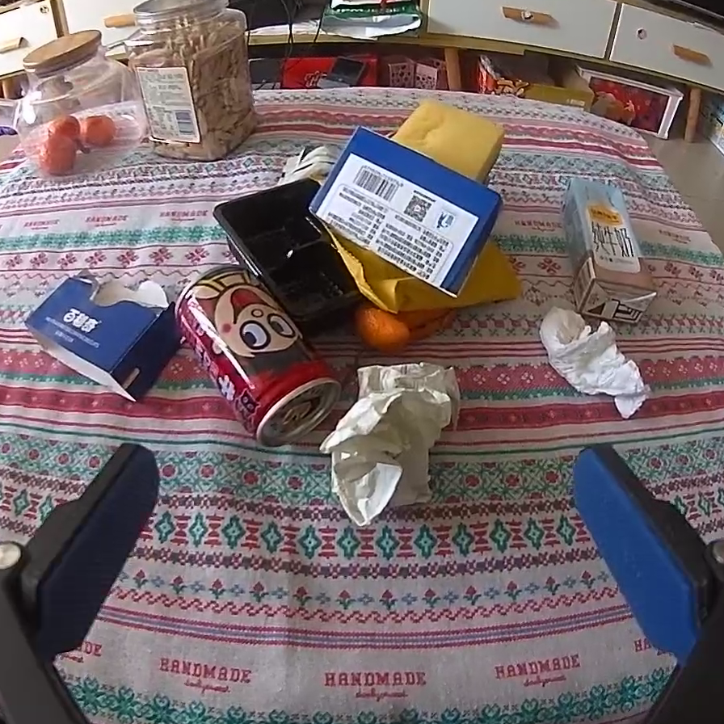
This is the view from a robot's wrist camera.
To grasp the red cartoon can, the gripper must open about 4.7 centimeters.
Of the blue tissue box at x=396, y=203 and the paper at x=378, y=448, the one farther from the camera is the blue tissue box.
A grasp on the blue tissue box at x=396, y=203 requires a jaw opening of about 5.7 centimeters.
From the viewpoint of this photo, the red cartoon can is 21.3 centimeters away.
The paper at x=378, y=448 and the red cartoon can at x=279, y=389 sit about 5.4 centimeters from each other.
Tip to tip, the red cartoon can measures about 9.6 centimeters.
